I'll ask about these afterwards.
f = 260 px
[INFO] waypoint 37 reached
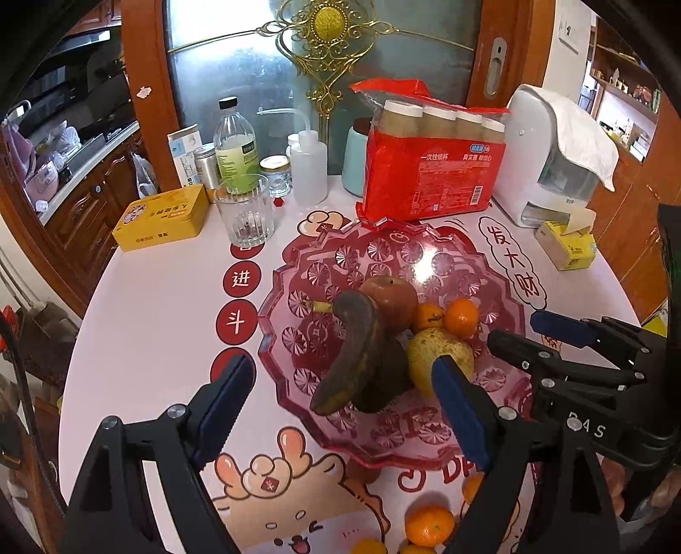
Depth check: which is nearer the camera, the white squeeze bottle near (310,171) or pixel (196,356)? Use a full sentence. Of the white squeeze bottle near (310,171) and pixel (196,356), the shallower in depth is pixel (196,356).
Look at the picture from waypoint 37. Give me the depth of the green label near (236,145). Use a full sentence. The green label near (236,145) has a depth from the camera of 358 millimeters.
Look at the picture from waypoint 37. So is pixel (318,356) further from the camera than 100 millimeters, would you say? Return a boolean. True
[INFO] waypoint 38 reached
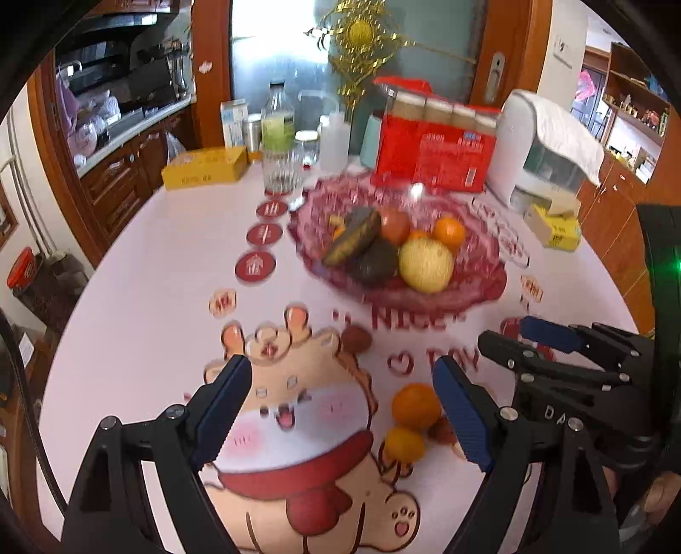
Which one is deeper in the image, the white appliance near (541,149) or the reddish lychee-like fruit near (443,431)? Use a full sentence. In this photo, of the reddish lychee-like fruit near (443,431) and the white appliance near (541,149), the more distant one is the white appliance.
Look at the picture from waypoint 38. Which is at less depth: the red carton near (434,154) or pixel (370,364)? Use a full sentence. Comparing how far the red carton near (434,154) and pixel (370,364) are from the camera, the nearer is pixel (370,364).
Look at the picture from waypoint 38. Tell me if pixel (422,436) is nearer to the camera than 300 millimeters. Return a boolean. True
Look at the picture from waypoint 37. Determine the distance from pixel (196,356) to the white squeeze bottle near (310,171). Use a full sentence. The direct distance between pixel (196,356) and the white squeeze bottle near (310,171) works out to 326 millimeters.
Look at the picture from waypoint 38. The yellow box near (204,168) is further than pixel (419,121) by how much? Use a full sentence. The depth of the yellow box near (204,168) minus the depth of pixel (419,121) comes out to 60 millimeters.
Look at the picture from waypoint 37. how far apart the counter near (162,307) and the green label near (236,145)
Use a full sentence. From the counter near (162,307) to the green label near (236,145) it is 277 millimeters.
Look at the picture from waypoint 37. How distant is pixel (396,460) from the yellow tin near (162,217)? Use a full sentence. Between the yellow tin near (162,217) and pixel (396,460), the distance is 461 millimeters.
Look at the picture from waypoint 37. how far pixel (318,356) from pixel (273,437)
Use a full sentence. The estimated distance from pixel (273,437) to pixel (318,356) is 96 millimeters.
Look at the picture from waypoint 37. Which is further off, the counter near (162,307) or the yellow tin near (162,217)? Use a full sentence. Checking the counter near (162,307) against the yellow tin near (162,217), the farther from the camera turns out to be the yellow tin.
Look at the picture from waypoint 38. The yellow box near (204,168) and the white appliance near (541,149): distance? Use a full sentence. The 3D distance between the yellow box near (204,168) and the white appliance near (541,149) comes to 717 millimeters.
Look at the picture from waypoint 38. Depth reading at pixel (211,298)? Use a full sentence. Looking through the camera, pixel (211,298) is about 297 millimeters away.
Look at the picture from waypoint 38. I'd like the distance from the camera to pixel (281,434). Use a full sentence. Pixel (281,434) has a depth from the camera of 209 millimeters.
